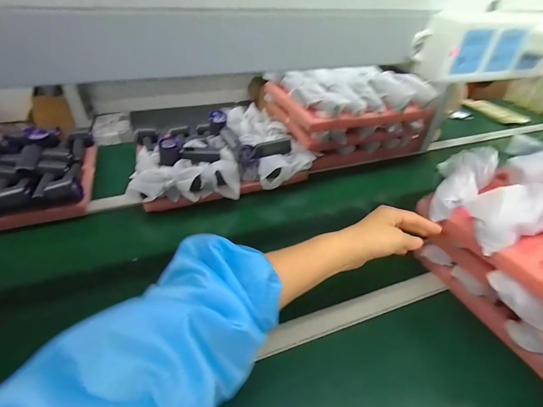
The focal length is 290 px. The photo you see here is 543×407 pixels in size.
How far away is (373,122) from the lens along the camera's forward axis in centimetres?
85.2

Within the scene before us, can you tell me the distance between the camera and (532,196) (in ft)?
1.42

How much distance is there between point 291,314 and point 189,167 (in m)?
0.45

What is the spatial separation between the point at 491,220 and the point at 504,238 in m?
0.03

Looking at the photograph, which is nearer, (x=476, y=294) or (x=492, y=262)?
(x=492, y=262)

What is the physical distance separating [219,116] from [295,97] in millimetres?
229

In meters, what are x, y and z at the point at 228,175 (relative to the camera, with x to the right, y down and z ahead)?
(-0.104, -0.068, 0.707)

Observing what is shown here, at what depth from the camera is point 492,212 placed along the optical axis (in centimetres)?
42.2

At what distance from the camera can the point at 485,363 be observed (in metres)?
0.57

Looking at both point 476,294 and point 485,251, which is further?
point 476,294

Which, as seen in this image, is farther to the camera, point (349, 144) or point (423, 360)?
point (349, 144)

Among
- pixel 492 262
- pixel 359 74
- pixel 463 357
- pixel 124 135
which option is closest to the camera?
pixel 492 262

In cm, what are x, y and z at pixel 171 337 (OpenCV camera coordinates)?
(-7.1, 9.4, 20.4)

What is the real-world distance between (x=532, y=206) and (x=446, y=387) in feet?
1.37

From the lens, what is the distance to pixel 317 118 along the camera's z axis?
0.80 m

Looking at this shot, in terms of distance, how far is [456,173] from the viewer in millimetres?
489

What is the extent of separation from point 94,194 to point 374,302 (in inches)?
33.14

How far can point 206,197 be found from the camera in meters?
0.70

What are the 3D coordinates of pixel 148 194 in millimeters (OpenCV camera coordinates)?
(-280, -21, 656)

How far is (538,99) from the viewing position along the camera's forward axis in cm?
135.6

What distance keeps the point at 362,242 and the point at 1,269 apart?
2.755 ft

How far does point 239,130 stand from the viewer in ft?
2.87

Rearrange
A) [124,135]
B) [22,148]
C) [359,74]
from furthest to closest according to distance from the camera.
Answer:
[124,135] → [359,74] → [22,148]
